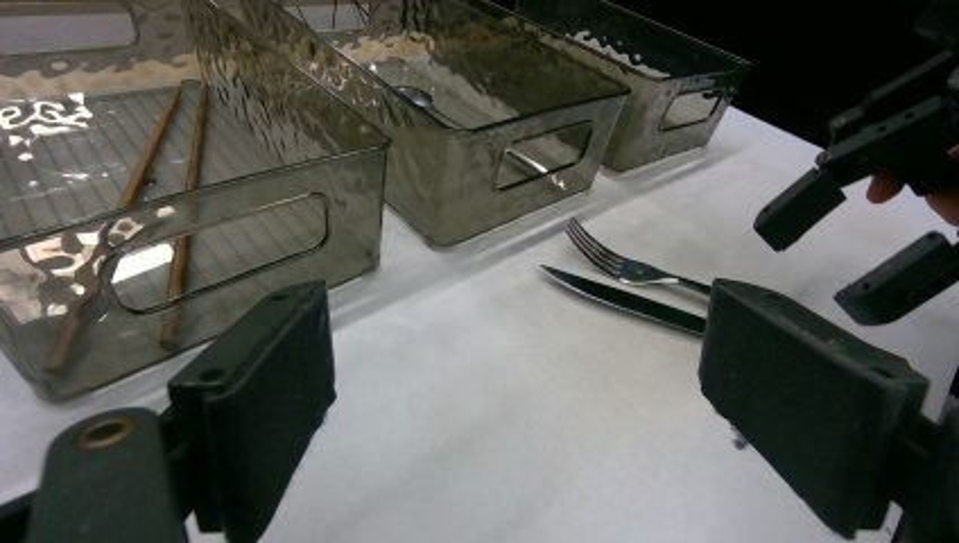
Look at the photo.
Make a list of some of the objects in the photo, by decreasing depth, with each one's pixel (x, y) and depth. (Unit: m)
- metal spoon: [421, 98]; 0.432 m
- transparent gray plastic bin: [681, 87]; 0.357 m
- silver fork: [625, 270]; 0.297 m
- transparent gray plastic bin: [163, 184]; 0.283 m
- silver table knife: [605, 295]; 0.274 m
- transparent gray plastic bin: [489, 125]; 0.245 m
- brown wooden chopstick: [177, 283]; 0.224 m

